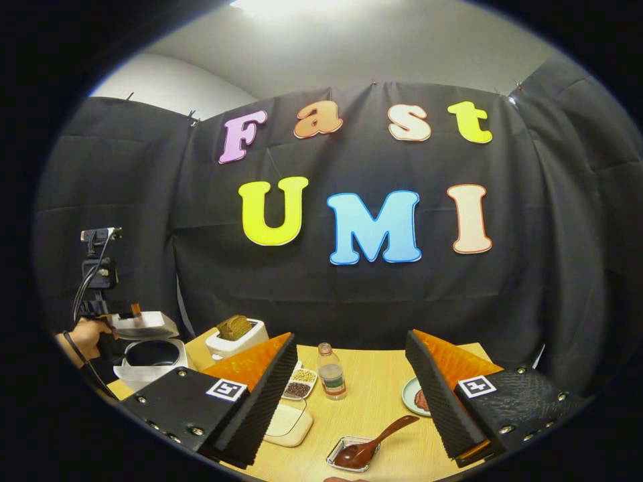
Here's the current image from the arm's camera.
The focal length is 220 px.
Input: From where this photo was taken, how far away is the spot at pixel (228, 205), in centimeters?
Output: About 91.9 centimeters.
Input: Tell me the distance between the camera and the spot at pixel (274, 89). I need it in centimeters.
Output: About 173.3 centimeters.
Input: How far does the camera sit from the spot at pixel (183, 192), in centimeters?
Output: About 92.0 centimeters.
